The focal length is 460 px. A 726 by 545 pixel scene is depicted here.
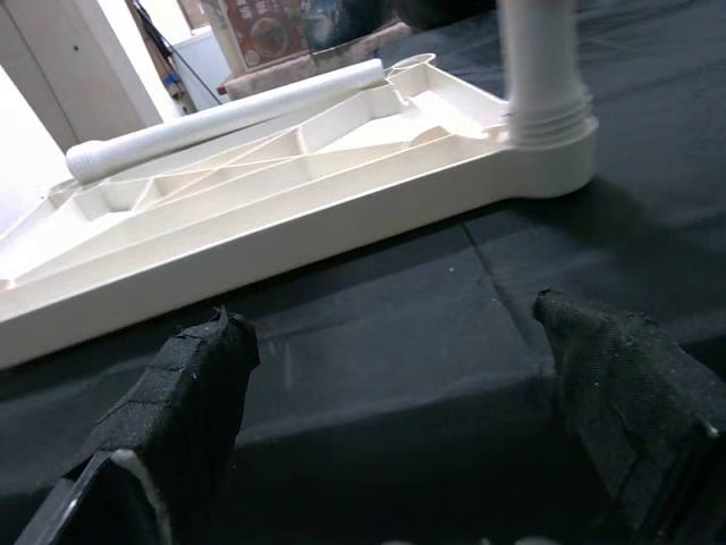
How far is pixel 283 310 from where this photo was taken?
222 mm

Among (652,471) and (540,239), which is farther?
(540,239)

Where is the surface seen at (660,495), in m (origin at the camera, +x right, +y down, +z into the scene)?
(0.042, 0.032, 0.067)

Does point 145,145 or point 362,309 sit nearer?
point 362,309

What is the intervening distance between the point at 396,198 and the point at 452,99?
206 millimetres

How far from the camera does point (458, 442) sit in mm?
145

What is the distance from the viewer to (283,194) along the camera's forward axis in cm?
25.6

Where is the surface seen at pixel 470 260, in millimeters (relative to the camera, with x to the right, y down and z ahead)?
(46, -6, 213)

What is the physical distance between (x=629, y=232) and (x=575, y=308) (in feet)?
0.43

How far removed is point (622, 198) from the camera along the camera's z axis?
218mm

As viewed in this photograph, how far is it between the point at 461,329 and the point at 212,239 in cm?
15.3

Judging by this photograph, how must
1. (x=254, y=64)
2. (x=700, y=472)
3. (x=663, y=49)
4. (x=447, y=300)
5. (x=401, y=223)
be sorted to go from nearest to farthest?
(x=700, y=472) < (x=447, y=300) < (x=401, y=223) < (x=663, y=49) < (x=254, y=64)

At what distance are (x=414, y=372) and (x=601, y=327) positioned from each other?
0.308 feet

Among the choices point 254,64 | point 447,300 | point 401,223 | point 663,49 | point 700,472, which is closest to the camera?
point 700,472

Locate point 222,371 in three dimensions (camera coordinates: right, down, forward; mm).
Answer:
(-27, 18, 85)

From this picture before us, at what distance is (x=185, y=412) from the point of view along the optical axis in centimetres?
7.1

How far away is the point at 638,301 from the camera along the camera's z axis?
163 mm

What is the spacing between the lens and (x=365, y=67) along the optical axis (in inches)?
17.32

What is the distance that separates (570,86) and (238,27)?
3.422ft

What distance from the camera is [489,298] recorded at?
0.621 feet

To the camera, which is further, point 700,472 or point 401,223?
point 401,223

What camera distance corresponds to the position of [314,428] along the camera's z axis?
16.1cm
